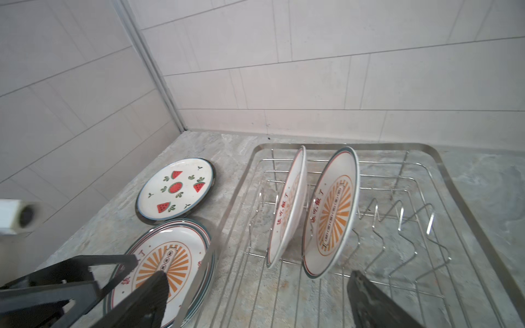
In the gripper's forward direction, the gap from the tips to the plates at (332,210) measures 15.9 centimetres.
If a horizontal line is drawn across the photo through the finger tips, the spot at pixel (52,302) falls below it.
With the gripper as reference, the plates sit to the right.
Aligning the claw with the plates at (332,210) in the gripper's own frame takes 12.1 centimetres to the right and 7.6 centimetres down.
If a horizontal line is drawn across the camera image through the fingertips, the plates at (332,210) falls above it.
